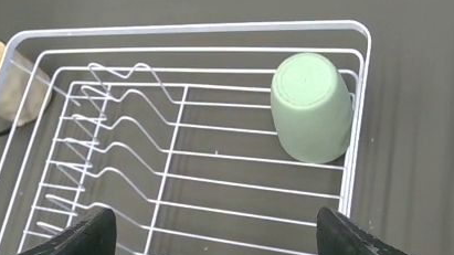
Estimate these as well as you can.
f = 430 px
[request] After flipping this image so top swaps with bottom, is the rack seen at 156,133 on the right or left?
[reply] left
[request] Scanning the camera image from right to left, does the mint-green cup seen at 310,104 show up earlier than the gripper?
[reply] yes
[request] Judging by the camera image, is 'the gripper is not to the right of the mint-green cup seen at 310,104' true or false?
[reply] true
